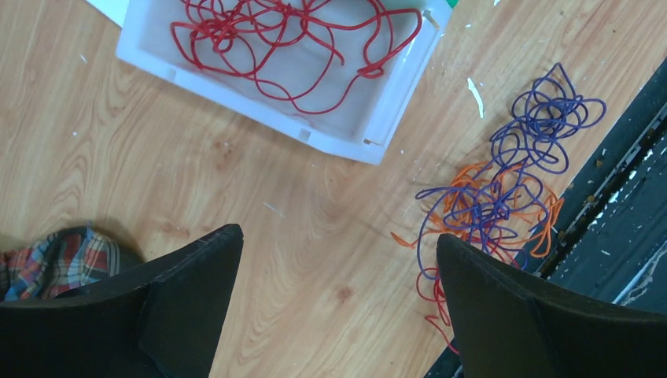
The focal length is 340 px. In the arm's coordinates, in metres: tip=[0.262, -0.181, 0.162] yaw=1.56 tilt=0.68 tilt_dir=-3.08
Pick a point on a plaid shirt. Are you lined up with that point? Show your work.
Plaid shirt: pixel (68, 260)
Where the gripper would land if lowered vertically: (349, 180)
Offset right in the picture ≈ -0.245 m
Offset up in the picture ≈ -0.074 m
Picture right, in the arm's axes = (cos(yaw), sin(yaw)) = (cos(1.56), sin(1.56)) = (0.011, 1.000)
Picture up, in the arm's axes = (-sin(yaw), cos(yaw)) = (-1.000, 0.011)
Move = offset right * picture right + offset up * picture up = -0.245 * (0.011, 1.000) + (-0.074) * (-1.000, 0.011) = (0.071, -0.246) m
Goal = tip + move = (0.262, -0.181) + (0.071, -0.246) = (0.333, -0.427) m
Distance to move = sqrt(0.071^2 + (-0.246)^2) = 0.256 m
Lined up (within 0.02 m)? 0.256 >= 0.02, so no
